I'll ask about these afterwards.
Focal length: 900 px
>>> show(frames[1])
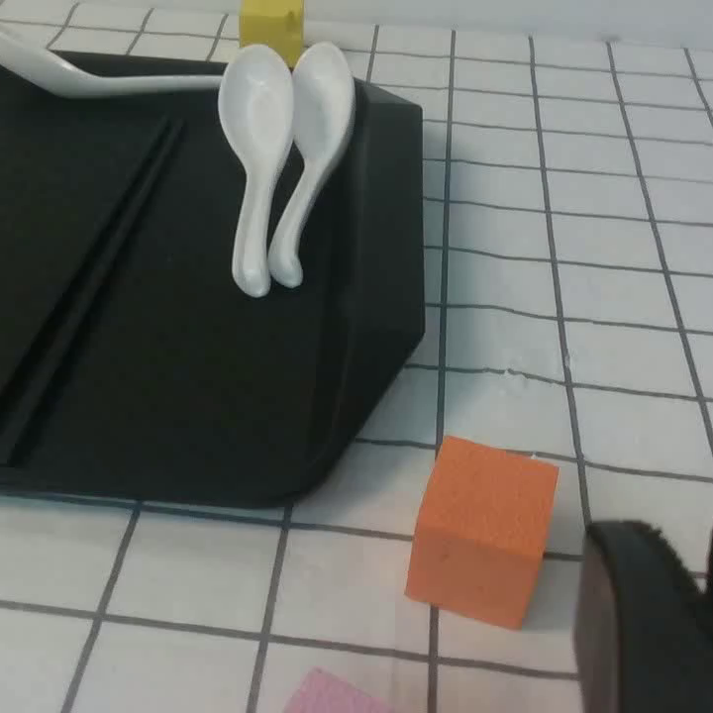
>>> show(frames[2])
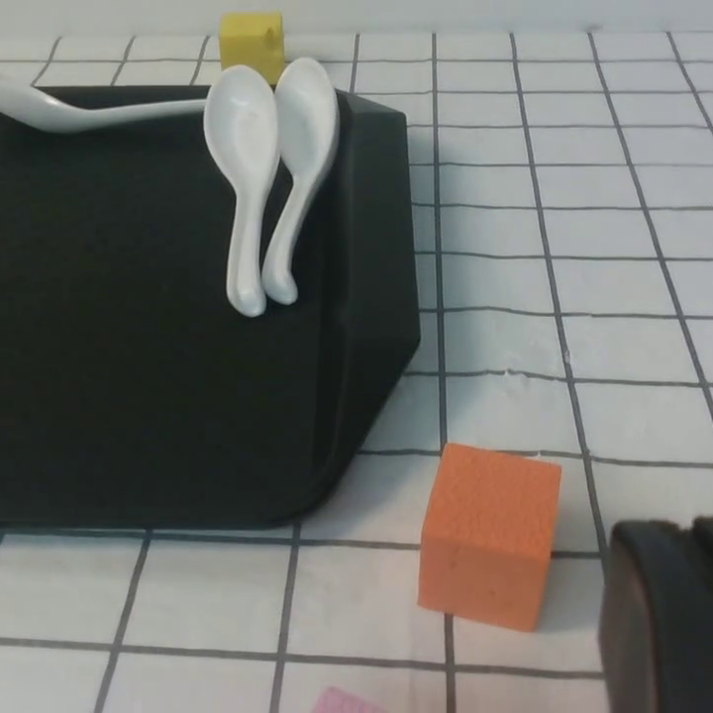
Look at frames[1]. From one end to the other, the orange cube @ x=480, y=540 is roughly 48 mm.
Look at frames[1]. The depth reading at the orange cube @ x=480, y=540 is 232 mm.
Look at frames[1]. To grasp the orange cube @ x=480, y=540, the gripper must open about 34 mm.
